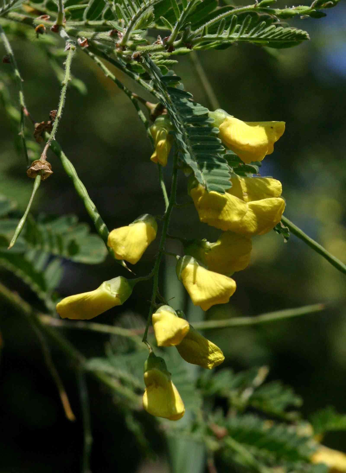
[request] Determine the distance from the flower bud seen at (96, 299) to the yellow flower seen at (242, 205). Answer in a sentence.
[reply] The yellow flower seen at (242, 205) lies at a distance from the flower bud seen at (96, 299) of about 3 centimeters.
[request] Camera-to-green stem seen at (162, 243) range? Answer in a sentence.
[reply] From the viewpoint of this photo, the green stem seen at (162, 243) is 15 centimeters away.
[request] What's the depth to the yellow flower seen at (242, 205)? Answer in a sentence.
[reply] In camera coordinates, the yellow flower seen at (242, 205) has a depth of 14 centimeters.
